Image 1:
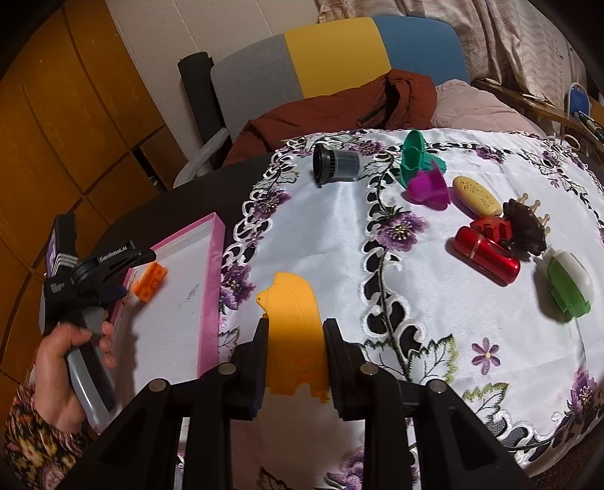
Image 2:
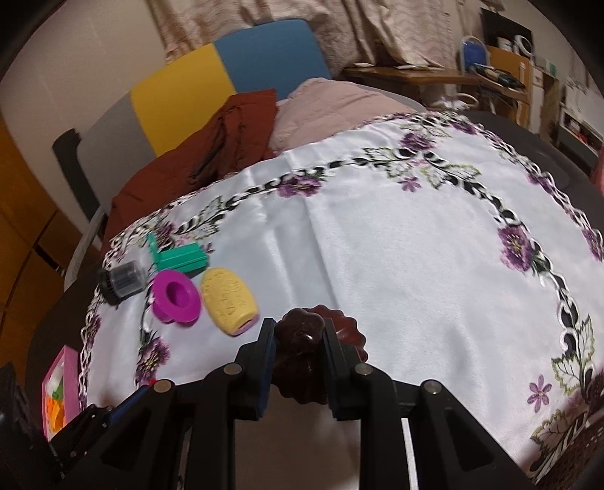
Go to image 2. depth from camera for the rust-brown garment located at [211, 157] It's about 57.8 centimeters away.
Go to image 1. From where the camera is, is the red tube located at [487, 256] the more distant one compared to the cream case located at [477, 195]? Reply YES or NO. NO
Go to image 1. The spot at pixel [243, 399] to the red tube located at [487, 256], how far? Looks like 21.0 centimeters.
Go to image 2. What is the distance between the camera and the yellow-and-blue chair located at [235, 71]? The depth is 60.8 centimeters.
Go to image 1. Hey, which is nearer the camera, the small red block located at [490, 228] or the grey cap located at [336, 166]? The small red block is nearer.
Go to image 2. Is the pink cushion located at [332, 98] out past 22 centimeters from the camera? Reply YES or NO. YES
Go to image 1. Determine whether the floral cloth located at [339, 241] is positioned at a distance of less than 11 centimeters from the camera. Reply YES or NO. NO
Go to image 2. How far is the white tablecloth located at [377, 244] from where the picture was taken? The depth is 21.1 centimeters.
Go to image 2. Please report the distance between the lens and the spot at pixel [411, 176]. Roughly 25.8 centimeters.
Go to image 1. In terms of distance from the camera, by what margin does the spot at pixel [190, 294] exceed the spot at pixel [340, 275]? The spot at pixel [190, 294] is 4.5 centimeters farther back.
